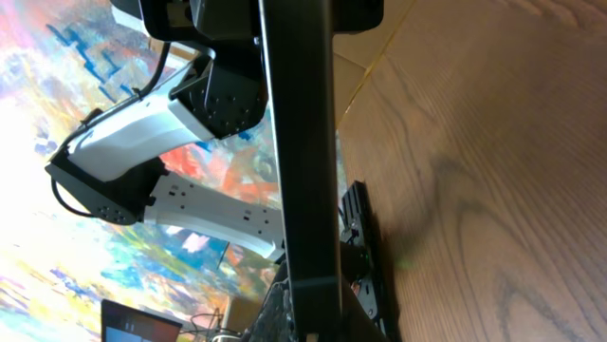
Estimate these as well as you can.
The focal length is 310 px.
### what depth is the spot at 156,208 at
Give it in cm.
It's about 39.3 centimeters away.

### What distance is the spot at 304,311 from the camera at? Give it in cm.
It's roughly 6.5 centimeters from the lens.

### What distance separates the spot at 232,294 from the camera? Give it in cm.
Close to 160.7 centimeters.

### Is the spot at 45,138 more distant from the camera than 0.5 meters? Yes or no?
Yes.

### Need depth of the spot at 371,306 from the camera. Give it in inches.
It's 17.3 inches away.

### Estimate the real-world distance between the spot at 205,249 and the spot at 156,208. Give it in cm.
Looks like 109.8 centimeters.

